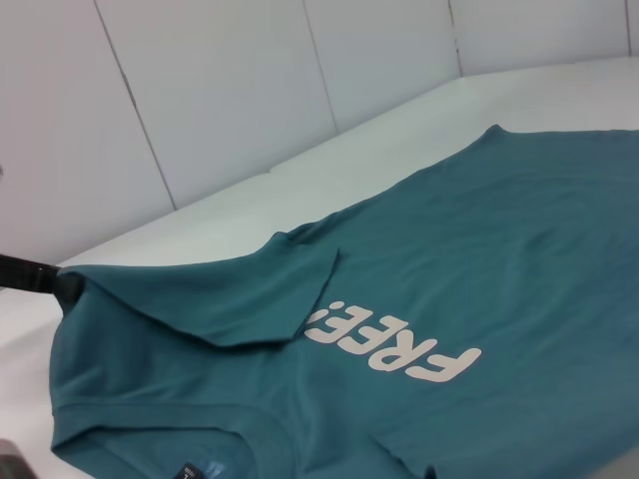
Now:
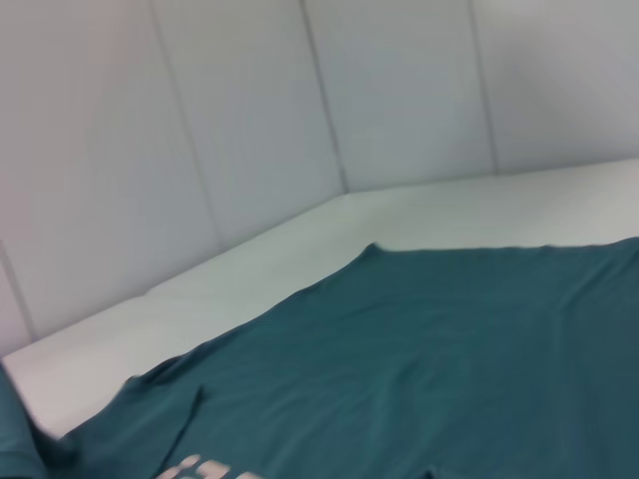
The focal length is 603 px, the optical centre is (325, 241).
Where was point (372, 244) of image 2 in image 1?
[494, 127]
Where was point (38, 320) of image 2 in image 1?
[175, 192]
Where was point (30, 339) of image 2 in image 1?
[173, 207]
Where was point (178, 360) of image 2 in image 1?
[314, 225]
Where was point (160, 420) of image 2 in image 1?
[305, 273]
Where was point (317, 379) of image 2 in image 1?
[446, 246]
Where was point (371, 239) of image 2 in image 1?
[492, 122]
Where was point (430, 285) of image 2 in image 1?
[558, 166]
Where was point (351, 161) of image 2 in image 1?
[470, 41]
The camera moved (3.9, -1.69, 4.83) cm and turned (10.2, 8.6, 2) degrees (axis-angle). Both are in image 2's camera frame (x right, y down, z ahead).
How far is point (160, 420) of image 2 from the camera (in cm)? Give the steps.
Same point in image 1: (305, 273)
Lens distortion: small
Without the rotation = (305, 273) rotated by (-10.2, -8.6, -2) degrees = (214, 387)
Shift in x = 214 - 160 = 54 px
Pixels from centre = 214 - 325 = -111 px
Depth = (focal length × move right - pixels from centre × move ahead) / shift = (603 × 3.9 - (-111) × 4.83) / 54 = (2351.7 - (-536.13)) / 54 = 2887.83 / 54 = 53.5 cm
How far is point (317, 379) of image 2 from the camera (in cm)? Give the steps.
Same point in image 1: (446, 246)
Lens distortion: small
Without the rotation = (446, 246) rotated by (-10.2, -8.6, -2) degrees = (357, 351)
Shift in x = 357 - 317 = 40 px
Pixels from centre = 357 - 325 = 32 px
Depth = (focal length × move right - pixels from centre × move ahead) / shift = (603 × 3.9 - 32 × 4.83) / 40 = (2351.7 - 154.56) / 40 = 2197.14 / 40 = 54.9 cm
